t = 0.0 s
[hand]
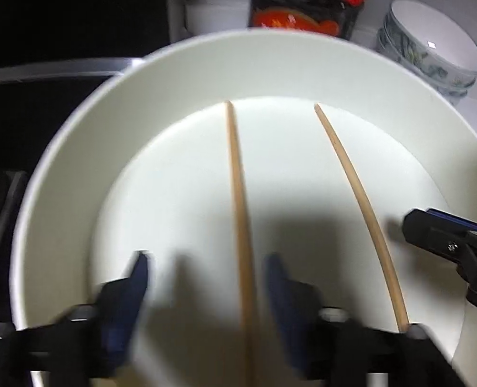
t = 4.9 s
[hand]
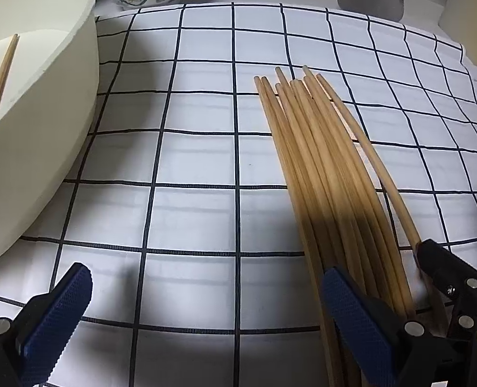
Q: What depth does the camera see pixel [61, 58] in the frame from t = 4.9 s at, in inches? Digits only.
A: 4
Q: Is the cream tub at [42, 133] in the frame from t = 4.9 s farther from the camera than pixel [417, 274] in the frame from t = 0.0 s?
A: no
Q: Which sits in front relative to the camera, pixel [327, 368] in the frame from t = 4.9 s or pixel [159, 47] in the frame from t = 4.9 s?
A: pixel [327, 368] in the frame from t = 4.9 s
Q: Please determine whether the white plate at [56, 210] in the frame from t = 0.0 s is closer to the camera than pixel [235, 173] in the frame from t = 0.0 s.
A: yes
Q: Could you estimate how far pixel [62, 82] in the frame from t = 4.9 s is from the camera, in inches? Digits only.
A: 4
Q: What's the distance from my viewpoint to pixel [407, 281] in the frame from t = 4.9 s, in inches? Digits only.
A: 5
